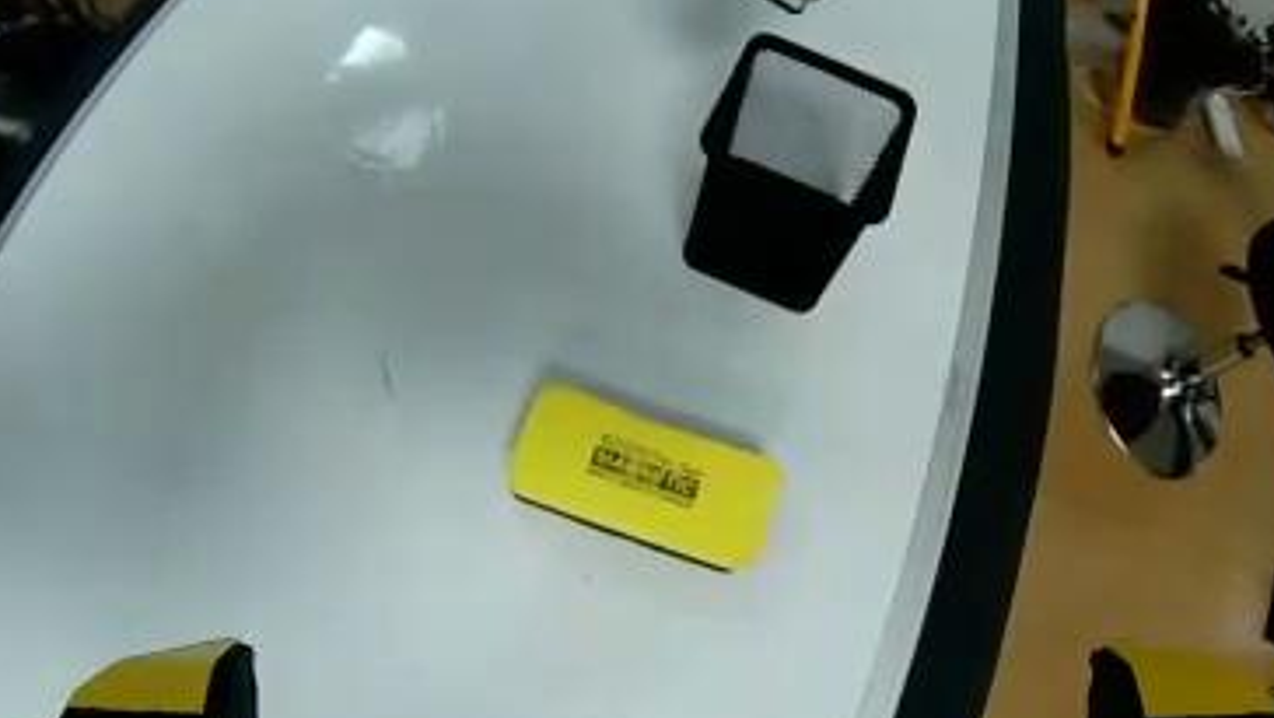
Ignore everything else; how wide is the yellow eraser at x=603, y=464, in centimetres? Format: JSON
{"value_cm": 4.8}
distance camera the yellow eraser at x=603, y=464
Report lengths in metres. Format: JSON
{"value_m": 0.299}
